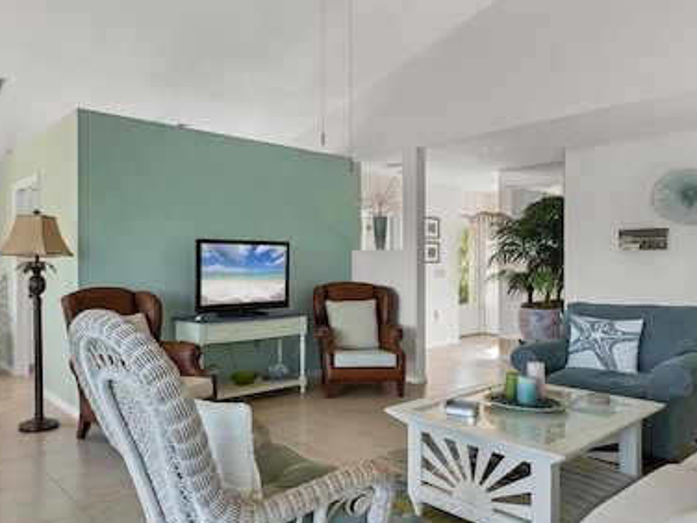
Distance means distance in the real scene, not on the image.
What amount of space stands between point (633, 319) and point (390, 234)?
2.71 meters

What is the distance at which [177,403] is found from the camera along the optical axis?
1.09m

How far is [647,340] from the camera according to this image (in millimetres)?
3843

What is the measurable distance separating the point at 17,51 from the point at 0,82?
55 centimetres

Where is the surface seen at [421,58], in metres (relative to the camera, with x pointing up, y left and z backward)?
(1.89, -0.65, -5.27)

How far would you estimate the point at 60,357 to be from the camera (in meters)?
4.02

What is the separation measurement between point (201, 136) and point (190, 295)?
1369 millimetres

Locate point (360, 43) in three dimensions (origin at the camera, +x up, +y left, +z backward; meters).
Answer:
(1.95, -0.08, -5.01)

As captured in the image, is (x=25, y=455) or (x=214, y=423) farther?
(x=25, y=455)

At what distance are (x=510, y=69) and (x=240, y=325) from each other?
301 cm

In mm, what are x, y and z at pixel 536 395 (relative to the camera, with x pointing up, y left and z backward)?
(-646, -877, -2654)

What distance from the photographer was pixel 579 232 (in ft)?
17.4

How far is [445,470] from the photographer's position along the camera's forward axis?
7.91ft

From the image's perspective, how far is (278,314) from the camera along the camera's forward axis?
504 centimetres

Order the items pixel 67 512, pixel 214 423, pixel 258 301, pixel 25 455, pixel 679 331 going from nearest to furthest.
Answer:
pixel 214 423 < pixel 67 512 < pixel 25 455 < pixel 679 331 < pixel 258 301

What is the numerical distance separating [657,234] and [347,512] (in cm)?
432

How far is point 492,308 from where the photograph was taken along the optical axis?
8953mm

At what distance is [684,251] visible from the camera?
187 inches

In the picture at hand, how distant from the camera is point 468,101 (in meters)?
4.91

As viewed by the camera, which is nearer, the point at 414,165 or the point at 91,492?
the point at 91,492

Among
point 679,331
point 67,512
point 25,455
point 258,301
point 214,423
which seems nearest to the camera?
point 214,423

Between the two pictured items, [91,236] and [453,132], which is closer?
[91,236]

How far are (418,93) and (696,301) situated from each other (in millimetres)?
2934
